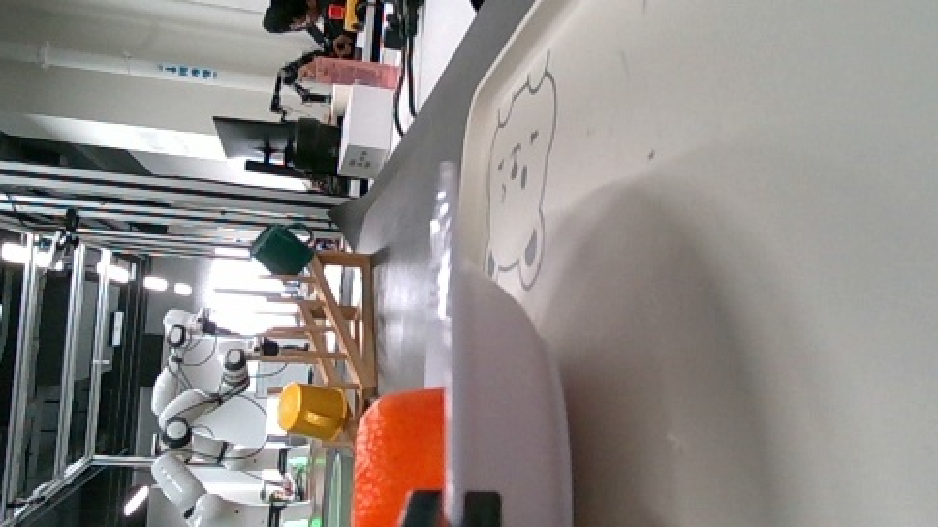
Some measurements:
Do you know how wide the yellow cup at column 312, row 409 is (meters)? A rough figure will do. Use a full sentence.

The width across the yellow cup at column 312, row 409 works out to 0.06 meters.

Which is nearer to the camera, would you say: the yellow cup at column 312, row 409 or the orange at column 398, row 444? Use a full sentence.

In the comparison between the yellow cup at column 312, row 409 and the orange at column 398, row 444, the closer to the camera is the orange.

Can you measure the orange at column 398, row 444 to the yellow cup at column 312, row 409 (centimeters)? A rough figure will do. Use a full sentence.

The segment joining the orange at column 398, row 444 and the yellow cup at column 312, row 409 has a length of 79 centimeters.

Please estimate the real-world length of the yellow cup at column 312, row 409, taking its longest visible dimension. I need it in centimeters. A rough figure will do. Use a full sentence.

A ruler laid along the yellow cup at column 312, row 409 would read about 9 centimeters.

